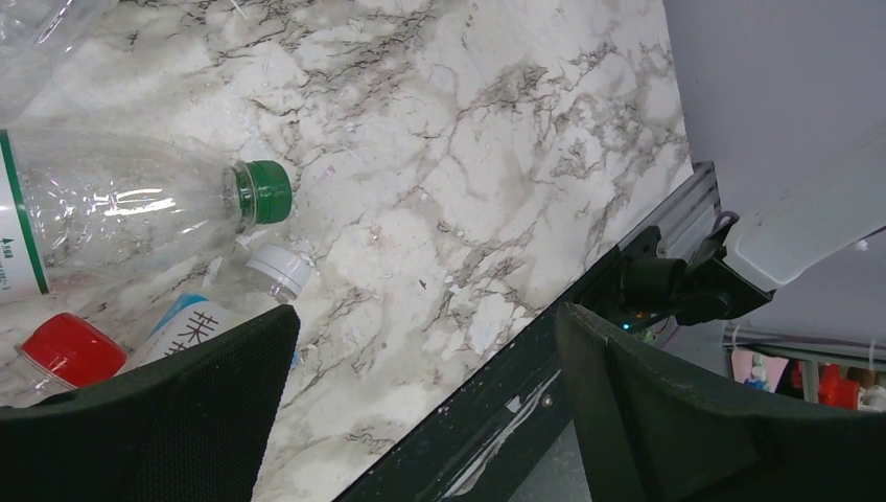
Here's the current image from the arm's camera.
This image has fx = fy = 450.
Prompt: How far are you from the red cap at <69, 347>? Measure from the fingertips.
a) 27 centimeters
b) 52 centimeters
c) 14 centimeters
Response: c

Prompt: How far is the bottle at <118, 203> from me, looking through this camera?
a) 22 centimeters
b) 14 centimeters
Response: a

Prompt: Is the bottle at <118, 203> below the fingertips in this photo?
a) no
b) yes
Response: a

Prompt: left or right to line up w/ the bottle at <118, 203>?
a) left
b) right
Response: a

